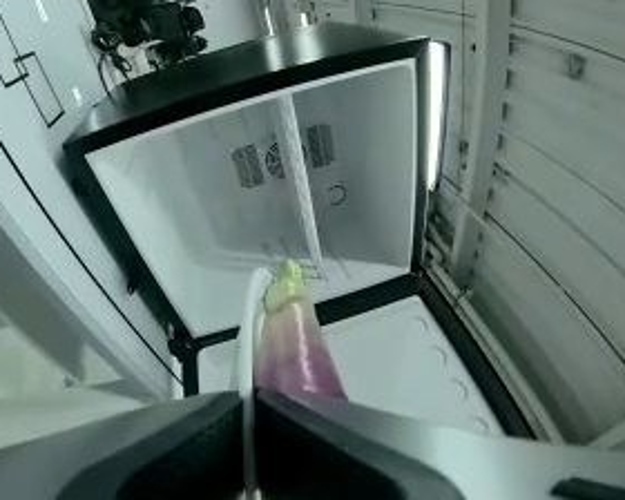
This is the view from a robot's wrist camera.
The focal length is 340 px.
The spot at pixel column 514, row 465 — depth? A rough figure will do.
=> 6 centimeters
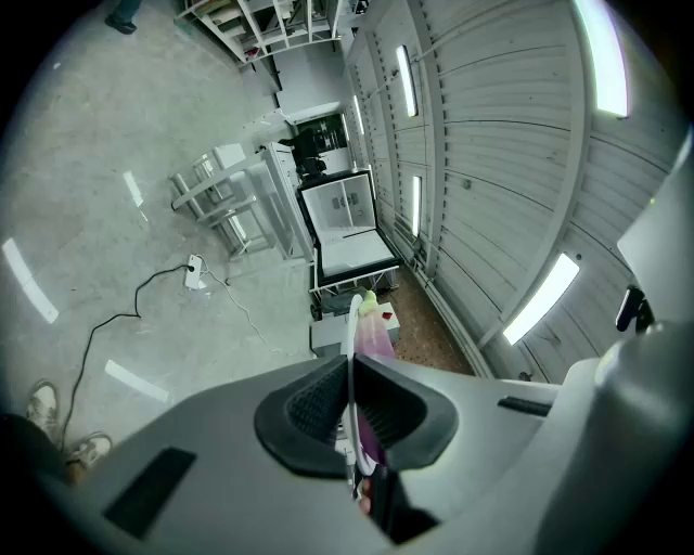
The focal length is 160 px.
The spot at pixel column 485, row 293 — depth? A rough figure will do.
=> 168 centimeters
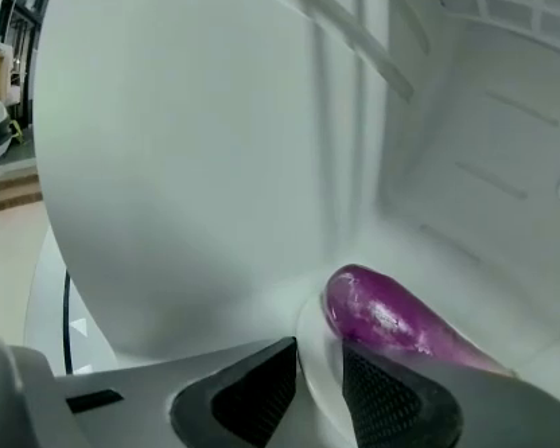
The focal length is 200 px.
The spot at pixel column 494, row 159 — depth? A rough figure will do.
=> 10 centimeters
